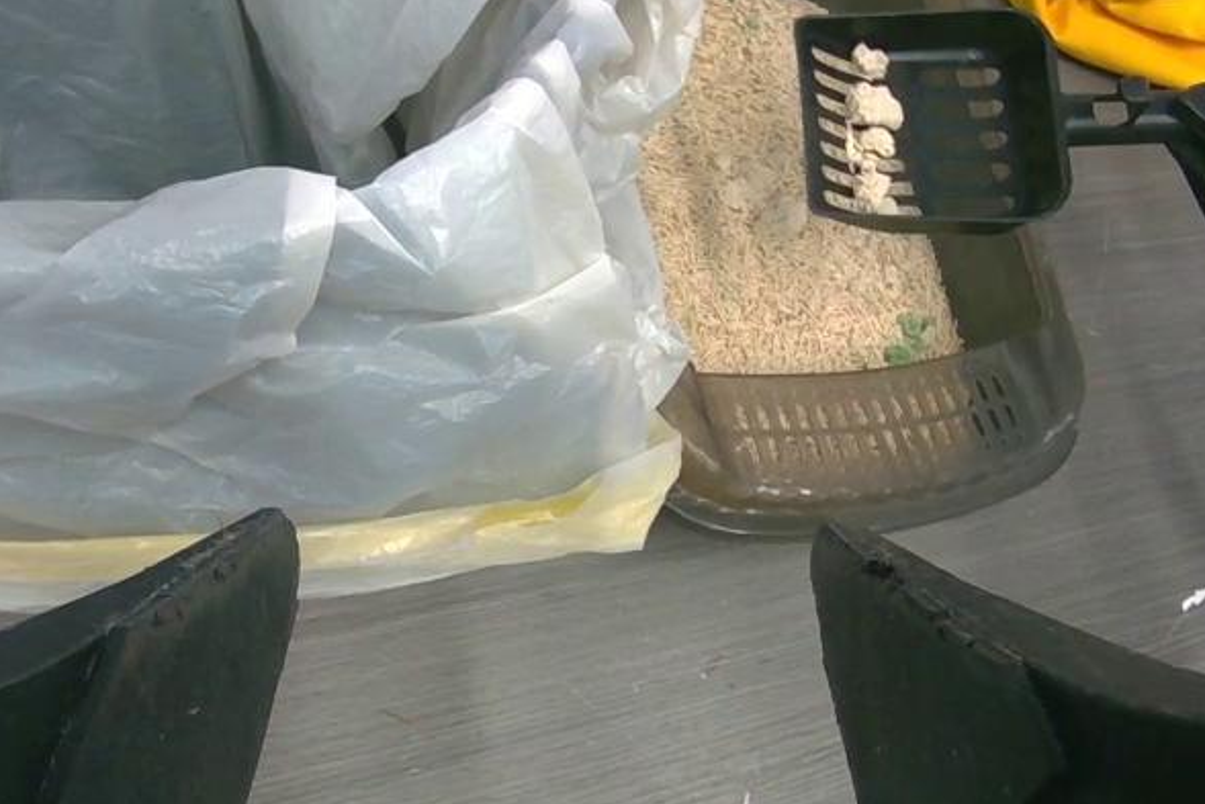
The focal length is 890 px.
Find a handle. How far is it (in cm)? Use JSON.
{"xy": [1148, 123], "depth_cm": 37.3}
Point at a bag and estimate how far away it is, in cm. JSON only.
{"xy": [76, 328], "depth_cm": 14.3}
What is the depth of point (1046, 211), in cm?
37.2
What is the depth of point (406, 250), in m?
0.161
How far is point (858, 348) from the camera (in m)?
0.476
